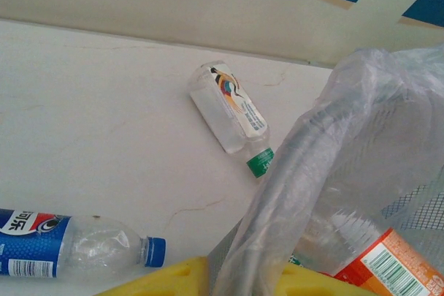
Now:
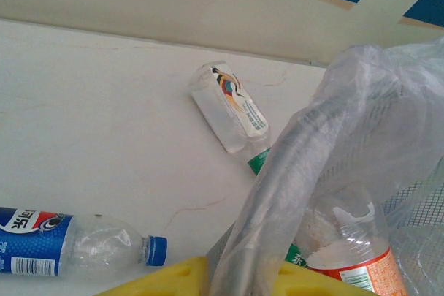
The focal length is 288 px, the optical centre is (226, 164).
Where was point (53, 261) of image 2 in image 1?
[51, 263]
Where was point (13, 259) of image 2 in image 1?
[10, 260]
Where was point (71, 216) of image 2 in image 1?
[69, 218]
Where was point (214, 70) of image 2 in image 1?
[212, 70]
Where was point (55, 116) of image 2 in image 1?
[53, 117]
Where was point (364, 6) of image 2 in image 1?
[362, 5]
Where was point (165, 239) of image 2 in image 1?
[164, 240]
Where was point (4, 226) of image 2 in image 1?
[1, 228]
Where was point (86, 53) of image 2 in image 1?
[84, 53]
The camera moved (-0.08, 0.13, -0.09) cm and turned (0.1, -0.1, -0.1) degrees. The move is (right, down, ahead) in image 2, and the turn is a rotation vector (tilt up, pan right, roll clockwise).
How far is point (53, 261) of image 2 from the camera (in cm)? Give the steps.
Match in image 1: (51, 263)
Lens distortion: small
Without the rotation = (51, 263) rotated by (-0.1, 0.1, 0.1) degrees = (51, 263)
Disparity in x = 51 - 53 = -2 px, too small to triangulate
Estimated depth: about 25.0 cm
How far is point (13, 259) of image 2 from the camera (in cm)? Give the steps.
Match in image 1: (10, 260)
Lens distortion: small
Without the rotation = (10, 260) rotated by (-0.1, 0.1, 0.1) degrees = (10, 260)
Disparity in x = 10 - 13 = -3 px, too small to triangulate
Estimated depth: about 24.1 cm
